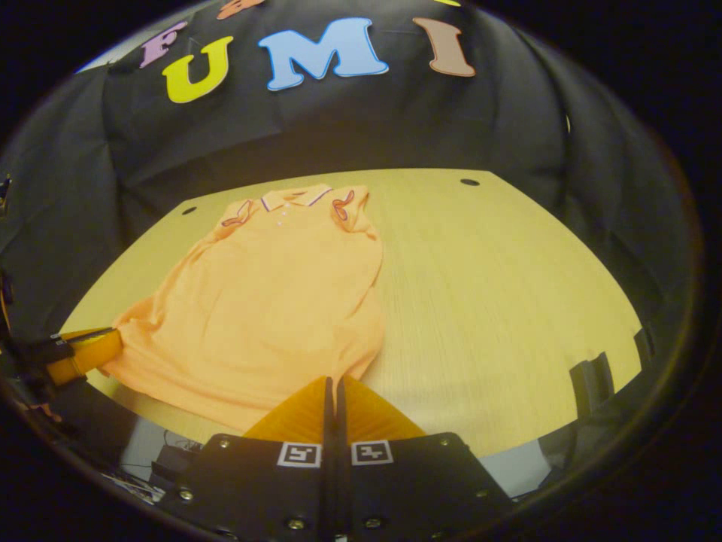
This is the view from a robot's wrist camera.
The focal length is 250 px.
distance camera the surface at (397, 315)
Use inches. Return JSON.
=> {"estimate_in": 10.3}
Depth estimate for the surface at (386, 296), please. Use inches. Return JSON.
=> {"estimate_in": 11.3}
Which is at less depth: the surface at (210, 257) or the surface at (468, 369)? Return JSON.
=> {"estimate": "surface at (468, 369)"}
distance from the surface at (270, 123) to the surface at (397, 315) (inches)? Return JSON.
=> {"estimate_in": 27.4}
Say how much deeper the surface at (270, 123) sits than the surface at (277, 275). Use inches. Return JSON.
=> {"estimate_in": 8.8}
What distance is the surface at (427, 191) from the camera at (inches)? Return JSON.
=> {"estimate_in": 20.6}
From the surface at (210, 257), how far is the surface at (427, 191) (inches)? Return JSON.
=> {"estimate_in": 19.3}
